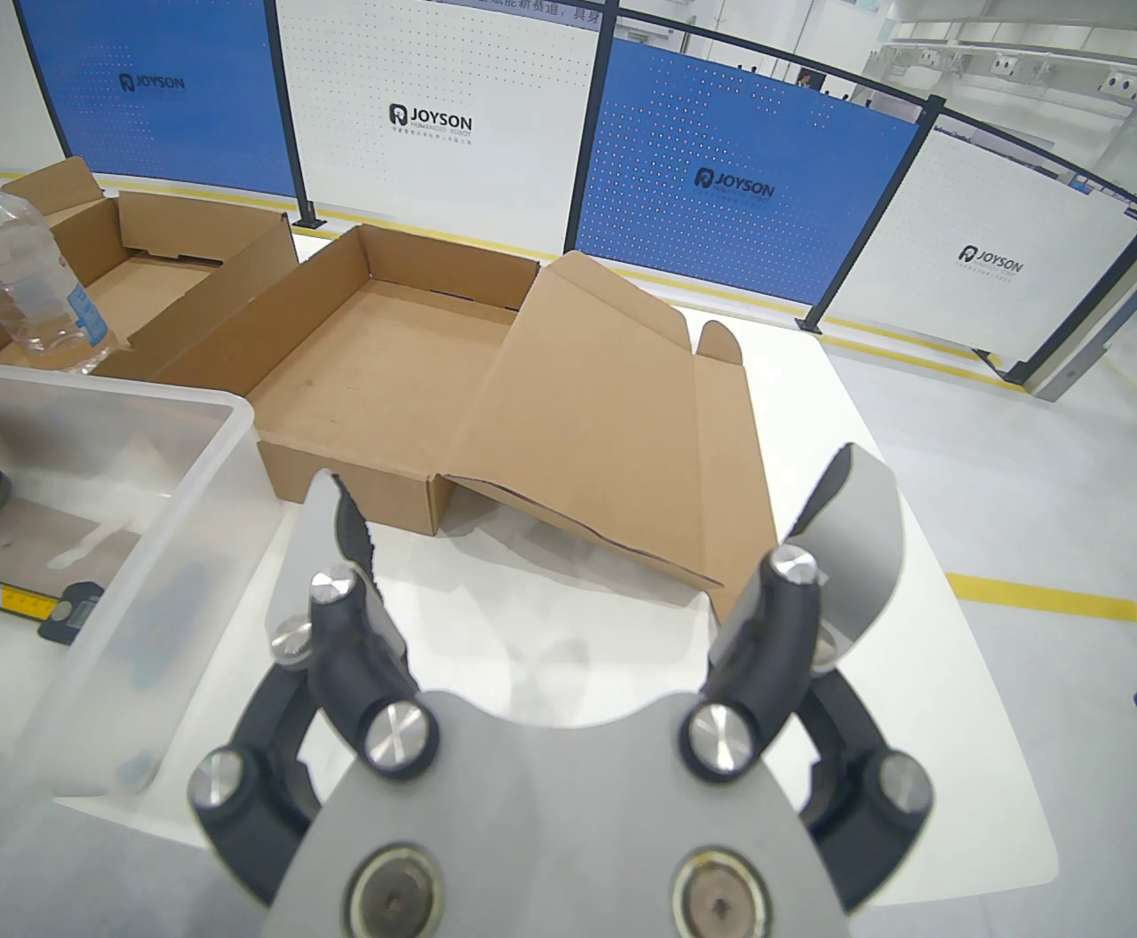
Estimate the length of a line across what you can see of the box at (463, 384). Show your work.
True size ≈ 48.2 cm
Opposite edges: (228, 320), (761, 466)
Size in the image = √((761 − 228)² + (466 − 320)²) = 553 px
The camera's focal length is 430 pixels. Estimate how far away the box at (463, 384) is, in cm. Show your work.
Distance from the camera = focal length × true size ÷ size in the image = 430 × 48.2 ÷ 553 = 37.5 cm
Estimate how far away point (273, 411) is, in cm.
35.2
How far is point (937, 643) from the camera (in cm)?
31.0
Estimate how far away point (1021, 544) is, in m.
1.493
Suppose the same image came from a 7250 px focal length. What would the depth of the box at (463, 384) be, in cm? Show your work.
Distance from the camera = focal length × true size ÷ size in the image = 7250 × 48.2 ÷ 553 = 631.9 cm
